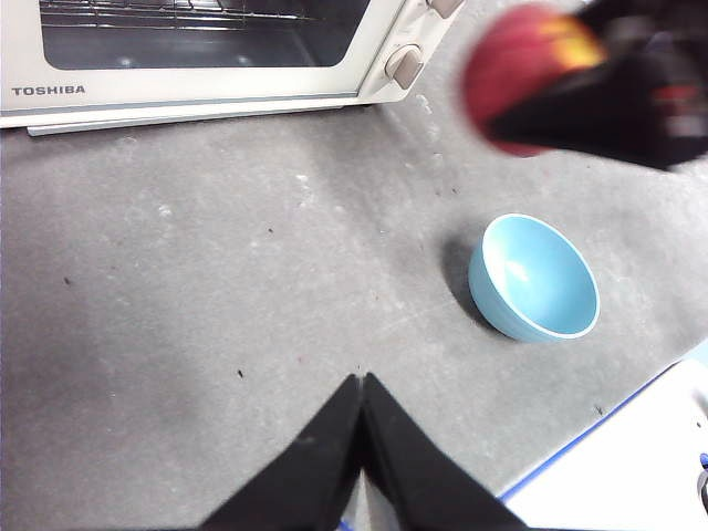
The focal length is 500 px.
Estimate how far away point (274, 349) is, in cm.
36.0
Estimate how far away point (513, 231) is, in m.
0.479
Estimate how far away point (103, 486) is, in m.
0.277
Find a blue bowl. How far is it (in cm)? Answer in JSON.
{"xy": [537, 277], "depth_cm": 49.1}
